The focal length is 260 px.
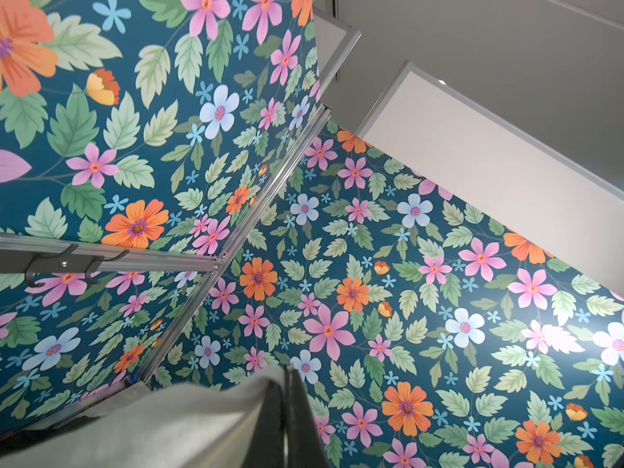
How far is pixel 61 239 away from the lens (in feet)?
1.092

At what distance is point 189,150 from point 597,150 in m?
2.109

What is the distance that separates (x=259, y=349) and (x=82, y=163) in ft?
2.011

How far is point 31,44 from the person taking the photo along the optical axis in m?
0.208

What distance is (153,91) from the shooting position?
0.323 m

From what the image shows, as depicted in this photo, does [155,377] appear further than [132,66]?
Yes

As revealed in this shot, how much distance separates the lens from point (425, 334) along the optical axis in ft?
2.268

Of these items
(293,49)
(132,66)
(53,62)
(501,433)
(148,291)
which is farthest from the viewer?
(501,433)

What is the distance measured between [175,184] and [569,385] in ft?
3.064

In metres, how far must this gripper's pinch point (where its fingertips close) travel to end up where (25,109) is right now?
0.344

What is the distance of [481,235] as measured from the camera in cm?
69.8

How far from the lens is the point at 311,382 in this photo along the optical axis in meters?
0.721

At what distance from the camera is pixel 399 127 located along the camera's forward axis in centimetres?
81.4

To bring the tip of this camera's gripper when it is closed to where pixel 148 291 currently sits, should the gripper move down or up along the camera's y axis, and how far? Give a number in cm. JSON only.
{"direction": "down", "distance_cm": 7.4}

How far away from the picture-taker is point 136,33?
27.0 centimetres

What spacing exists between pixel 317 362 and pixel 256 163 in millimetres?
529

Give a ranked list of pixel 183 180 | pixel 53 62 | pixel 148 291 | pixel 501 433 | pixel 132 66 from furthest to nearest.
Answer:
pixel 501 433 → pixel 148 291 → pixel 183 180 → pixel 132 66 → pixel 53 62

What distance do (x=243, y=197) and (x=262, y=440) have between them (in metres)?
0.665

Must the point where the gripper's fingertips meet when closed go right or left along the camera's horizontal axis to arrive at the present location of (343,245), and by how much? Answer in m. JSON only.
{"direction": "right", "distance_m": 0.093}

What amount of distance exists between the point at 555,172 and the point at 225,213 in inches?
34.81

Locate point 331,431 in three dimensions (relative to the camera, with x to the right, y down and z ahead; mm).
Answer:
(49, 496, 701)

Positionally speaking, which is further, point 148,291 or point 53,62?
point 148,291

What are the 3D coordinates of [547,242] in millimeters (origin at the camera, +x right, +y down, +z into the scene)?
(622, 22, 755)

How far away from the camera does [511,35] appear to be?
1339 mm

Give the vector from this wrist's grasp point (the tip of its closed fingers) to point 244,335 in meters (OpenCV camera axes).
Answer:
(-0.195, 0.232, 0.666)

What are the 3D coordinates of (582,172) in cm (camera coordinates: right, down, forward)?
(70.3, -14.9, 75.5)
